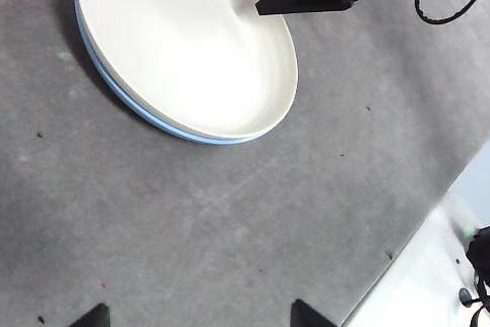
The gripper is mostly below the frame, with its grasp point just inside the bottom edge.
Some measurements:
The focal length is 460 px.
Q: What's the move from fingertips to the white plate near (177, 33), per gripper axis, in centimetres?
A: 2.2 left, 7.0 up and 32.1 forward
